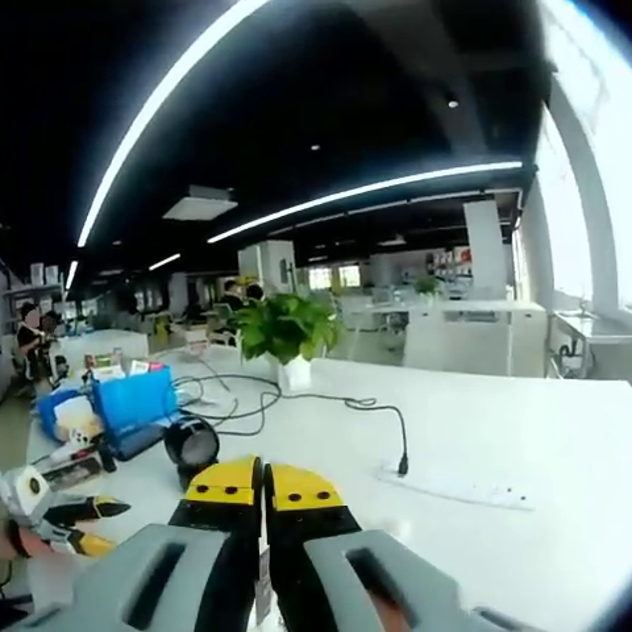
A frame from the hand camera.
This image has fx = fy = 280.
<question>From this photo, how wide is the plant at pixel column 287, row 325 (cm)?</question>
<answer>Around 20.0 centimeters.</answer>
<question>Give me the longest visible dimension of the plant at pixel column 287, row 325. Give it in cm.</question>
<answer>Around 29.6 centimeters.</answer>
